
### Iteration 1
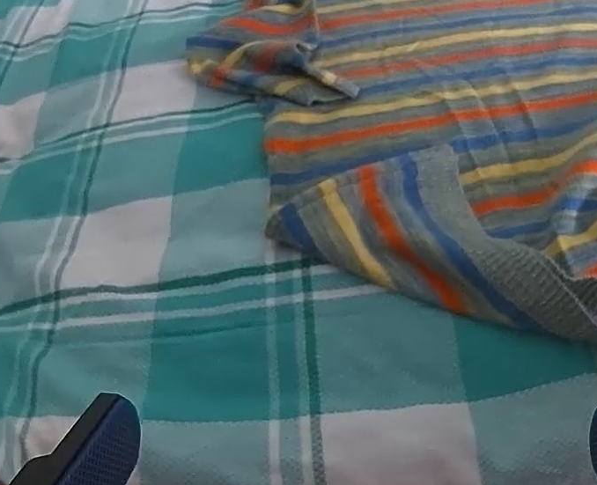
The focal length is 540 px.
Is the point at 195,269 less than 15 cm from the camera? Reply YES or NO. NO
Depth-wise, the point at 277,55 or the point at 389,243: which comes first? The point at 389,243
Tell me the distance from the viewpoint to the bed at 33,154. Approximately 46.7 cm

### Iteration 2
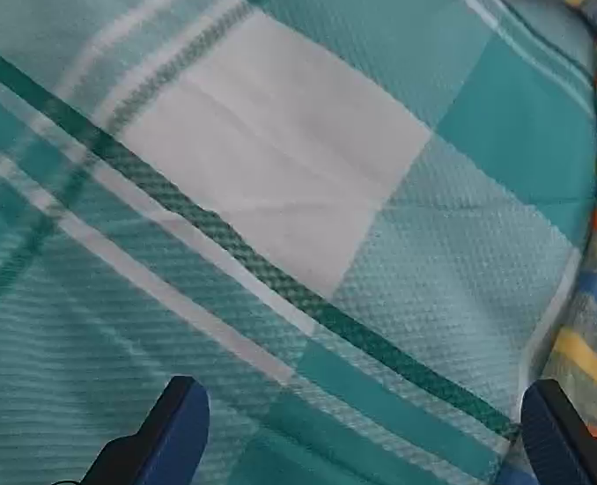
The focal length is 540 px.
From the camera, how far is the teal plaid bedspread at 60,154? Approximately 14.5 cm
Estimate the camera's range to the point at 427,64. Approximately 19.4 cm
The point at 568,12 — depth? Approximately 23.7 cm

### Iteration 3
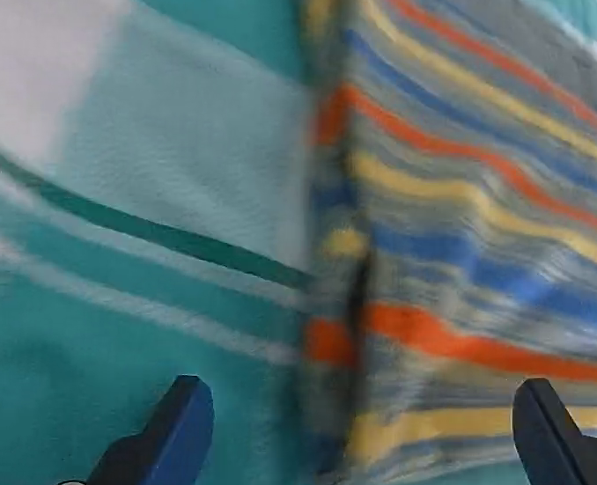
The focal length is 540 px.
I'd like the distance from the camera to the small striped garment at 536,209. Approximately 20.8 cm
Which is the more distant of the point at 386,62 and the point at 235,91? The point at 386,62
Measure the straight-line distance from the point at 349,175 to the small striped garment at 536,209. Approximately 9.1 cm
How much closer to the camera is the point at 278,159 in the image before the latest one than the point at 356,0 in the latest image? 3.0 cm
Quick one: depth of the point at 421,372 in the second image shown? Approximately 16.2 cm
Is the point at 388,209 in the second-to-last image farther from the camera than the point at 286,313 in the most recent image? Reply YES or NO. YES
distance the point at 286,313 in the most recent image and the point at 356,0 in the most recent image Approximately 12.8 cm
